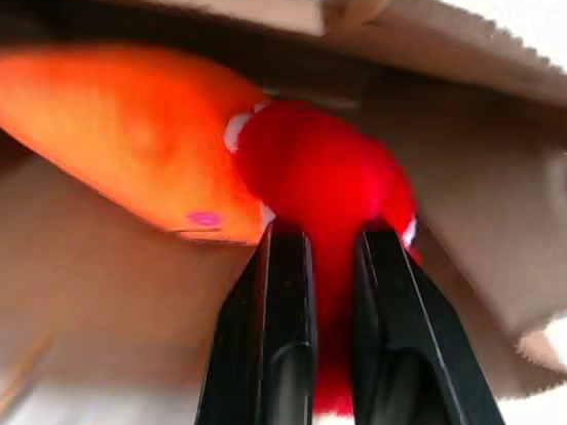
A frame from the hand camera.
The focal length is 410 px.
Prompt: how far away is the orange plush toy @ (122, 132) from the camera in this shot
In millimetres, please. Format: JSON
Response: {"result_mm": 118}

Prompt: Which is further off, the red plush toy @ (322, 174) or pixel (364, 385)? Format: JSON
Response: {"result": "red plush toy @ (322, 174)"}

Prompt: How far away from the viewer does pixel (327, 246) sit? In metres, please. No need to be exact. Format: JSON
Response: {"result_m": 0.07}

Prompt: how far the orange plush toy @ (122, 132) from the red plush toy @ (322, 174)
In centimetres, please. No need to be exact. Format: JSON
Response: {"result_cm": 7}

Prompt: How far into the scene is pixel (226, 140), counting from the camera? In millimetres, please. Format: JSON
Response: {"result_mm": 113}

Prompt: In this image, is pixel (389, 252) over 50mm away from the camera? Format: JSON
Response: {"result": true}

